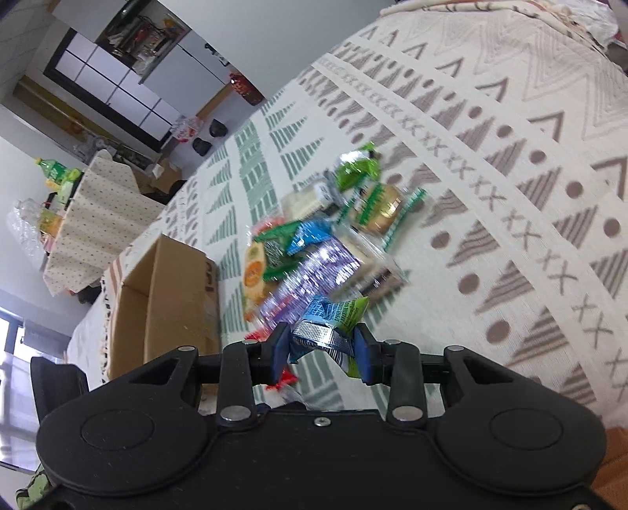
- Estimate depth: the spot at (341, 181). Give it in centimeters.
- ~31.3 centimeters
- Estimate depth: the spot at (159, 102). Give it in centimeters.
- ~250.2 centimeters
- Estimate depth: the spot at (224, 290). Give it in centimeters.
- ~37.9 centimeters
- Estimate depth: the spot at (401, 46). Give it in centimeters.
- ~36.5 centimeters
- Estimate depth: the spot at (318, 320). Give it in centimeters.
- ~13.8 centimeters
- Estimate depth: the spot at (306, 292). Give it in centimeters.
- ~25.6 centimeters
